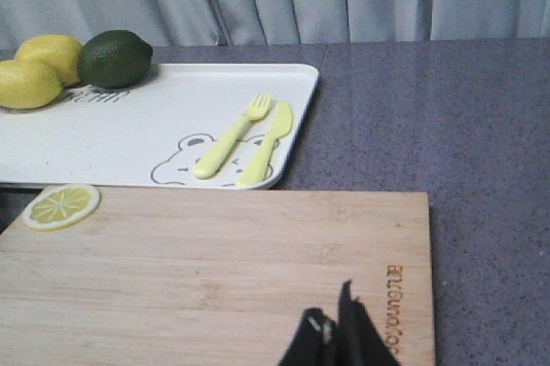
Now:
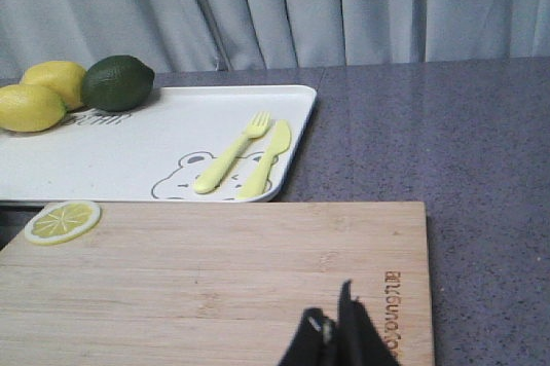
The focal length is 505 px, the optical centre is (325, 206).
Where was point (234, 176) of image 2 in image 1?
[235, 160]
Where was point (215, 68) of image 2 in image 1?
[215, 43]
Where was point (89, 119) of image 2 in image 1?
[87, 96]
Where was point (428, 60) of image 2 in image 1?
[433, 38]
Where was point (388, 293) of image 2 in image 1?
[389, 288]
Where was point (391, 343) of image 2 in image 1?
[392, 339]
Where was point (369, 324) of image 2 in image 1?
on the gripper
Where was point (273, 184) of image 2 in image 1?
[275, 170]
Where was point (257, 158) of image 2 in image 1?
[258, 142]
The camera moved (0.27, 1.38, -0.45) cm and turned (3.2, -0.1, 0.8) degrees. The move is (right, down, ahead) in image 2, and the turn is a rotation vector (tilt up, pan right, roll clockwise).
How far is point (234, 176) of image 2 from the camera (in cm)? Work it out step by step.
Same point in image 1: (235, 160)
Lens distortion: small
Corrected for the turn = (235, 160) rotated by (-3.2, 0.1, -0.8) degrees = (236, 190)
Parallax in y = 190 - 176 = 14 px
Pixels from centre = 190 - 206 = -16 px
Depth = (focal length * move down - pixels from centre * move ahead) / parallax = (505 * 1.38 - (-16) * (-0.45)) / 14 = (696.9 - 7.2) / 14 = 689.7 / 14 = 49.3 cm
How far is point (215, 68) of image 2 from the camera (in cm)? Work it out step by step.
Same point in image 1: (215, 43)
Lens distortion: small
Corrected for the turn = (215, 43) rotated by (-3.2, 0.1, -0.8) degrees = (216, 75)
Parallax in y = 75 - 68 = 7 px, too small to triangulate
Depth by eye: about 76.6 cm
